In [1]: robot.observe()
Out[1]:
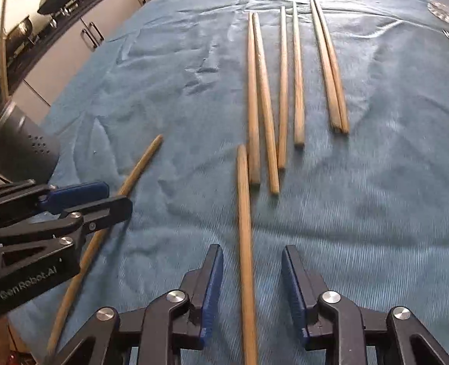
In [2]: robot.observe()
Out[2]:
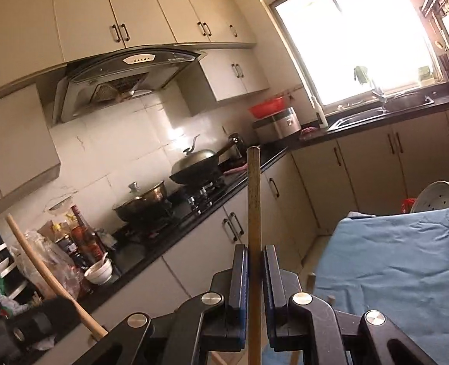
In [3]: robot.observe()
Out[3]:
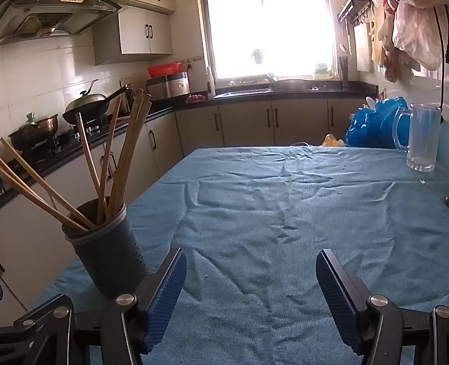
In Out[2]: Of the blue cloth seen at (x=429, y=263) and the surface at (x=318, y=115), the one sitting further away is the surface at (x=318, y=115).
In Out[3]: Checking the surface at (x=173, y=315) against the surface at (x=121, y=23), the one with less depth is the surface at (x=173, y=315).
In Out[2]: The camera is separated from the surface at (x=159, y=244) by 892 millimeters.
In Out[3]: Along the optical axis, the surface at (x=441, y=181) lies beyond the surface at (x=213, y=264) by 66 millimeters.
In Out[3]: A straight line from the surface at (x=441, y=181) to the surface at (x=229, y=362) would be 516 millimeters long.
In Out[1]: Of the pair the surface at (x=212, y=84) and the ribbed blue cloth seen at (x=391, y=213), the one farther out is the surface at (x=212, y=84).
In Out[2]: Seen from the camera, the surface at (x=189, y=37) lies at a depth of 1373 millimeters.
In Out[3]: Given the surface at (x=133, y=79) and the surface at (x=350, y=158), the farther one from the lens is the surface at (x=133, y=79).
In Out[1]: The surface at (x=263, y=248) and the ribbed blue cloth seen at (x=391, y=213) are 79 millimeters apart.
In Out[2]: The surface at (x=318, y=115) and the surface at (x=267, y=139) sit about 449 millimeters from each other.
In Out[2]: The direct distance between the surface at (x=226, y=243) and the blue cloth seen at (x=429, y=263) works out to 896 millimeters.
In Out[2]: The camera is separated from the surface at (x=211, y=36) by 1521 millimeters.
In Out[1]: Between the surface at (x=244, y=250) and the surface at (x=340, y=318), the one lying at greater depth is the surface at (x=244, y=250).
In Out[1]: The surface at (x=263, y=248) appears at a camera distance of 129 millimeters.
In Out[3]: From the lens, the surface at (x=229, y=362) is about 162 millimeters away.
